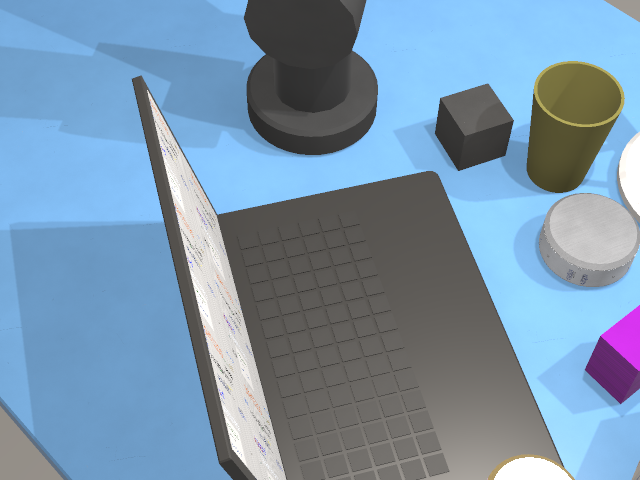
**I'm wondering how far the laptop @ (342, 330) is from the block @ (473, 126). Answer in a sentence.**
As the crow flies, the block @ (473, 126) to the laptop @ (342, 330) is 23.6 cm.

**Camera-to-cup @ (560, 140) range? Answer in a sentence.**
Along the camera's viewing axis, the cup @ (560, 140) is 91.0 cm out.

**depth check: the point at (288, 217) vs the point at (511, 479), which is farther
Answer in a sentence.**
Checking the point at (288, 217) against the point at (511, 479), the farther from the camera turns out to be the point at (288, 217).

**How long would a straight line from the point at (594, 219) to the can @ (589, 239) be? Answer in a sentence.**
The estimated distance from the can @ (589, 239) to the point at (594, 219) is 2.3 cm.

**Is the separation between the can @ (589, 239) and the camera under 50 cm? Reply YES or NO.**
NO.

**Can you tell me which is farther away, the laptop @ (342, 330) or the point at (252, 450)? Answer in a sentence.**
Between the laptop @ (342, 330) and the point at (252, 450), the one lying at greater depth is the laptop @ (342, 330).

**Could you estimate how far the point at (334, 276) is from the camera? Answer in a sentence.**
The range from the camera to the point at (334, 276) is 90.9 cm.

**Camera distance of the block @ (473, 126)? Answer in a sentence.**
From where the picture was taken, the block @ (473, 126) is about 96.0 cm away.

